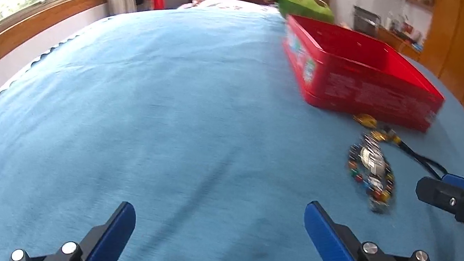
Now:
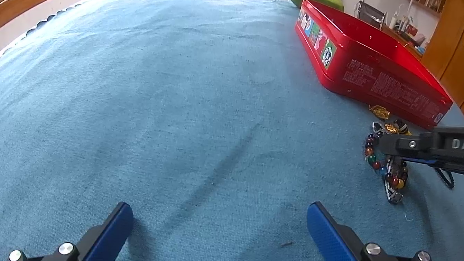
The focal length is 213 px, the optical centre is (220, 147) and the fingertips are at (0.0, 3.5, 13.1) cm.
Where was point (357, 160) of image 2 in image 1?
[337, 172]
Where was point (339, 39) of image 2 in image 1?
[318, 56]
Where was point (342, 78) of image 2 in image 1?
[324, 92]
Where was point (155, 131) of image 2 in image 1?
[146, 159]
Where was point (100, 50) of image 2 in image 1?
[98, 85]
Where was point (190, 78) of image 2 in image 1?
[177, 108]
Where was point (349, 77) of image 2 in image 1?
[331, 90]
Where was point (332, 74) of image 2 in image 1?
[314, 90]
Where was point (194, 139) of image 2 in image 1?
[179, 164]
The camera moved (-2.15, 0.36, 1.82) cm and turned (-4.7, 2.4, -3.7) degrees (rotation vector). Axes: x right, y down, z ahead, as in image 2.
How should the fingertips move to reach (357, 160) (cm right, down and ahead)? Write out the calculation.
In image 1: (337, 172)
Lens distortion: too large to triangulate
Estimated depth ≈ 15.6 cm
Right of the camera ≈ 11.8 cm
Down from the camera ≈ 1.1 cm
From the fingertips = (right, down, depth) - fingertips = (11.8, 1.1, 15.6) - (0.0, 3.5, 13.1) = (11.8, -2.4, 2.5) cm
If I closed now, would that point be between the fingertips? no
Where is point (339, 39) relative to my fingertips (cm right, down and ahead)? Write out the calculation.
In image 1: (318, 56)
Lens distortion: too large to triangulate
Estimated depth ≈ 18.1 cm
Right of the camera ≈ 12.8 cm
Down from the camera ≈ -11.6 cm
From the fingertips = (right, down, depth) - fingertips = (12.8, -11.6, 18.1) - (0.0, 3.5, 13.1) = (12.8, -15.1, 5.0) cm
If I closed now, would that point be between the fingertips? no
